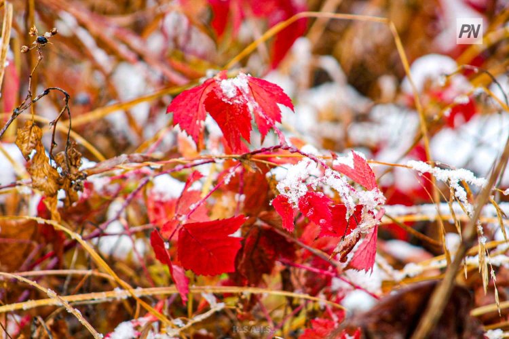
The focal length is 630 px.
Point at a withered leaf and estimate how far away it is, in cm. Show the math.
Pixel: (37, 159)
Edge pixels: (24, 124), (51, 196)
Size in the image = sqrt((51 - 24)^2 + (196 - 124)^2) = 77 px
True size ≈ 5.3 cm
Depth = focal length * true size / size in the image = 630 * 5.3 / 77 = 43.4 cm
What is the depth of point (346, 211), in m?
0.411
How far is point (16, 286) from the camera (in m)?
0.509
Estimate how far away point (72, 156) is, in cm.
44.6
